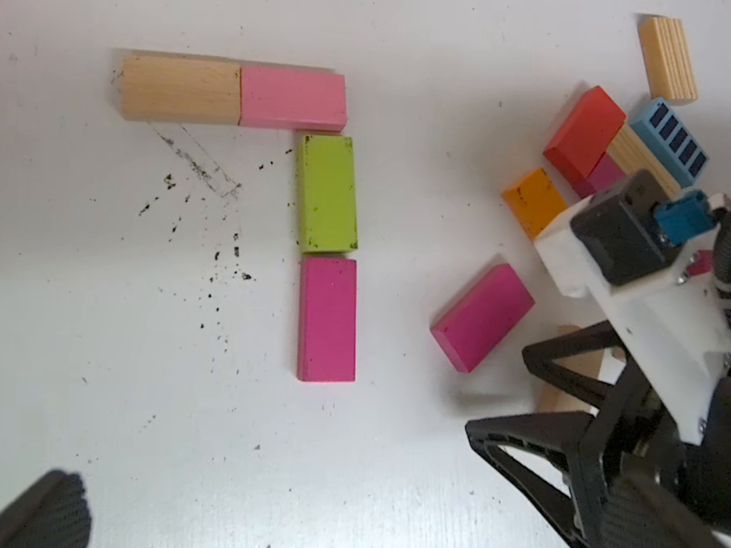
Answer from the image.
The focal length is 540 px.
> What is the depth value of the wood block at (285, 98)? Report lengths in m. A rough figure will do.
approx. 0.30 meters
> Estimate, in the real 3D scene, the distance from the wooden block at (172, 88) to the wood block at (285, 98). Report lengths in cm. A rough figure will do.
approx. 6 centimeters
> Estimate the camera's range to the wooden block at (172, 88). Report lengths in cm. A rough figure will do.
approx. 28 centimeters
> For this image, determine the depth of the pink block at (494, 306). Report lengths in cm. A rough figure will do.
approx. 32 centimeters
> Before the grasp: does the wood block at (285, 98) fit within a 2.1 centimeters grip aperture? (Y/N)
N
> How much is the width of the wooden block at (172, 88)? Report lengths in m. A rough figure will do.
approx. 0.03 meters
